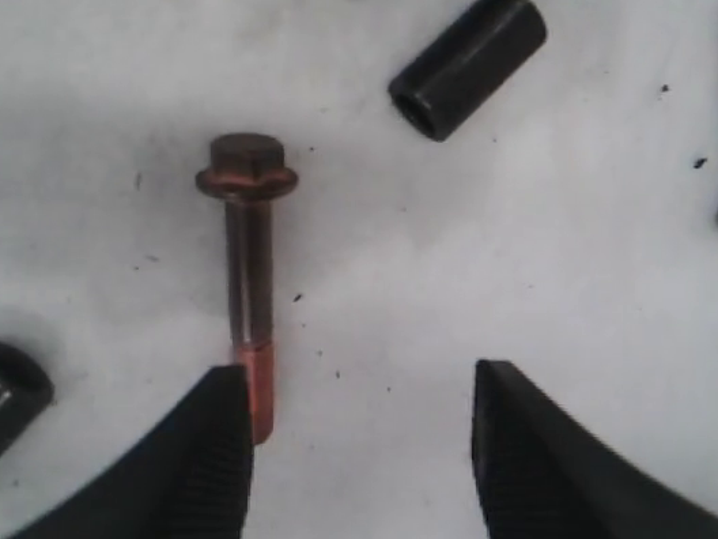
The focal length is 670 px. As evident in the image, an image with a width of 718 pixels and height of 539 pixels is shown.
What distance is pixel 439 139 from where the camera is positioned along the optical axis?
5.92 inches

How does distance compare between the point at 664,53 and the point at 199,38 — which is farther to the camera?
the point at 664,53

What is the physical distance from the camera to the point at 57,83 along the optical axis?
0.125 m

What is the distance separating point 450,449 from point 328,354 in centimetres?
5.5

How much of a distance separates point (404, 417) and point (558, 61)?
10.3 centimetres

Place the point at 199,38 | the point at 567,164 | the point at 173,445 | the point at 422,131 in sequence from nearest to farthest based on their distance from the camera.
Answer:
the point at 173,445 < the point at 199,38 < the point at 422,131 < the point at 567,164

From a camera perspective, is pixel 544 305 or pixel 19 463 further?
pixel 544 305

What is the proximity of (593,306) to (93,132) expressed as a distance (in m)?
0.149

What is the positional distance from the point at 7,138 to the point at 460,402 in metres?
0.134

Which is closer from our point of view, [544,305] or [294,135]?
[294,135]

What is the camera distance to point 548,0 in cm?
16.4

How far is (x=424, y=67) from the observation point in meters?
0.143

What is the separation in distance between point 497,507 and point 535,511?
19 millimetres

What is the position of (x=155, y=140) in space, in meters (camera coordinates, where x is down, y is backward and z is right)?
(-0.026, -0.136, -0.042)

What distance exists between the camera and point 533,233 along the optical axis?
187 mm

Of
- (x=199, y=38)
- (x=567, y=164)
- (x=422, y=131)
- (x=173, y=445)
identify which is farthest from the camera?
(x=567, y=164)

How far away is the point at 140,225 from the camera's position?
0.462ft

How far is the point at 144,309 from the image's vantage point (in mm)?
148

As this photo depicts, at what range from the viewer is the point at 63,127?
5.05 inches

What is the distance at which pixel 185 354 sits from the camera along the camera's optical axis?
0.510ft

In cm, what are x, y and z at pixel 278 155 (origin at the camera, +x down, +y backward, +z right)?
(-2.3, -13.6, -1.7)

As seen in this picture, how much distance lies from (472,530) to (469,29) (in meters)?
0.152

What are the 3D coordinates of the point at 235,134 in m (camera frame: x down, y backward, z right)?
(-0.029, -0.142, -0.026)
